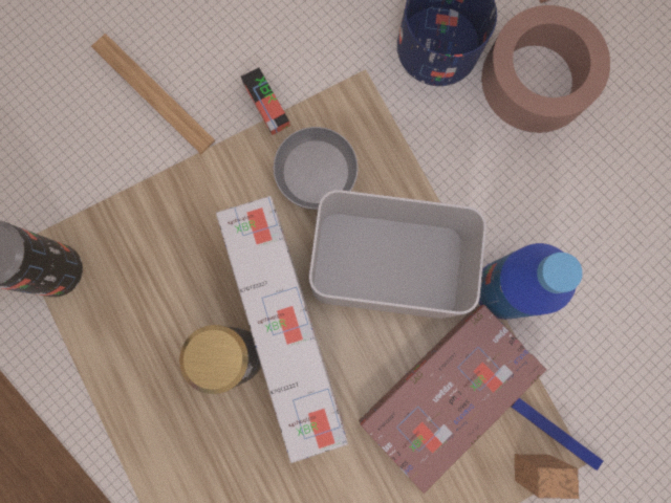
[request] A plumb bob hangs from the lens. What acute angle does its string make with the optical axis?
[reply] 8 degrees
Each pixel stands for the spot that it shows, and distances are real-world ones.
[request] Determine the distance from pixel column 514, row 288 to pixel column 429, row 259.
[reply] 13.2 cm
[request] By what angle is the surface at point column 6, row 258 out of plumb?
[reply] 90 degrees
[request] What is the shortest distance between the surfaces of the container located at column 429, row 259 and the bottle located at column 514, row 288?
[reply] 1.6 cm
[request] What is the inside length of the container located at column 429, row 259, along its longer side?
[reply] 14.0 cm
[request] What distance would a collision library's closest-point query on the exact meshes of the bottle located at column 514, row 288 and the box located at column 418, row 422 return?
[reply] 0.5 cm
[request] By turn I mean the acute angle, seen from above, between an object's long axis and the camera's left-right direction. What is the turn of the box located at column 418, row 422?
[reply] 43 degrees
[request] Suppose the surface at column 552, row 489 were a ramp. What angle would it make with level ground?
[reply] 0 degrees
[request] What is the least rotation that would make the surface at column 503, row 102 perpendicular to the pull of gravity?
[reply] 90 degrees
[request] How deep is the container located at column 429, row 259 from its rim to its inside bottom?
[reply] 9.4 cm
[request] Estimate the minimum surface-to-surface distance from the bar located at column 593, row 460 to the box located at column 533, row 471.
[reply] 1.4 cm
